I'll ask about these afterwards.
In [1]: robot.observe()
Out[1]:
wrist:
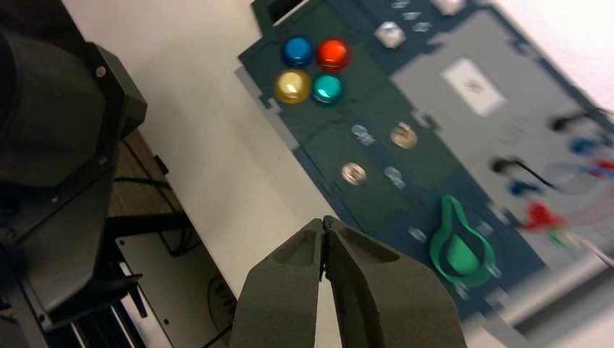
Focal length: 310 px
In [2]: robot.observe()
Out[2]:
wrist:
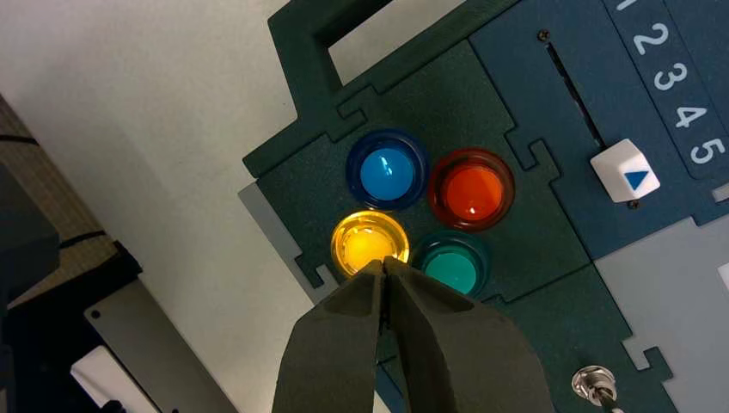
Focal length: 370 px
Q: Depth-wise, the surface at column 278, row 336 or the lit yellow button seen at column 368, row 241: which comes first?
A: lit yellow button seen at column 368, row 241
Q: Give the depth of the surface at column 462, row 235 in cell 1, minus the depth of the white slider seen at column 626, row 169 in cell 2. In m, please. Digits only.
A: 0.113
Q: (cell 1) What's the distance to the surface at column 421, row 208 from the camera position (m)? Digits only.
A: 0.259
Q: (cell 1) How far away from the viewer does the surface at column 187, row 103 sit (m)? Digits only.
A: 0.404
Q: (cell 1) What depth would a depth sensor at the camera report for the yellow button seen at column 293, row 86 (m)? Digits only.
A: 0.281
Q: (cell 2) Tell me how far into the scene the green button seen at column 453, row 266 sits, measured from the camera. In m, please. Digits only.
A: 0.144
